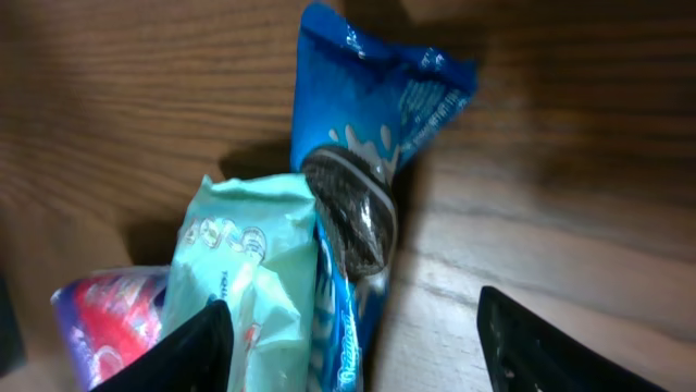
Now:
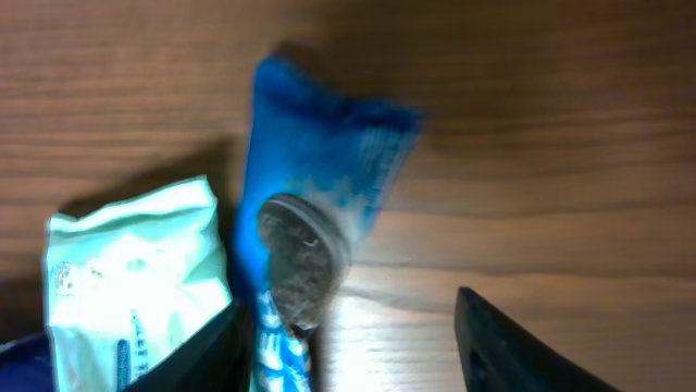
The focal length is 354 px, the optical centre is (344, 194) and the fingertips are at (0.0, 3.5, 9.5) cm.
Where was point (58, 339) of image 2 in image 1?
[174, 275]
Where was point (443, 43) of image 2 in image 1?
out of view
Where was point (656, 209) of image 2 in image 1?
out of view
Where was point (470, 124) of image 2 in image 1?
out of view
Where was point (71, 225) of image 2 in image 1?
[211, 187]
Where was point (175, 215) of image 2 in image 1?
[281, 201]
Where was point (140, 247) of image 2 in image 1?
[247, 221]
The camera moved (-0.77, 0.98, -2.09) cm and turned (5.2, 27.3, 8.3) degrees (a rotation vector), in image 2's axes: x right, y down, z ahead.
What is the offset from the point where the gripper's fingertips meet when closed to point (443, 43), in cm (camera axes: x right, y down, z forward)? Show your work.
Same point in image 1: out of view, so can't triangulate
Depth ≈ 13.6 cm
Right of the camera = (x - centre x) × depth / focal length = (443 - 344) × 13.6 / 354 = 3.8 cm
Down from the camera = (y - centre y) × depth / focal length = (43 - 194) × 13.6 / 354 = -5.8 cm
From the fingertips = (right, down, depth) - fingertips = (3.8, -5.8, 13.6) - (0.0, 3.5, 9.5) = (3.8, -9.3, 4.1) cm
Between the fingers? no
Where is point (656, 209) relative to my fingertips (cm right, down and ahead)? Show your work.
Same point in image 1: out of view, so can't triangulate
Depth ≈ 14.7 cm
Right of the camera = (x - centre x) × depth / focal length = (656 - 344) × 14.7 / 354 = 13.0 cm
Down from the camera = (y - centre y) × depth / focal length = (209 - 194) × 14.7 / 354 = 0.6 cm
From the fingertips = (right, down, depth) - fingertips = (13.0, 0.6, 14.7) - (0.0, 3.5, 9.5) = (13.0, -2.9, 5.2) cm
Between the fingers? no
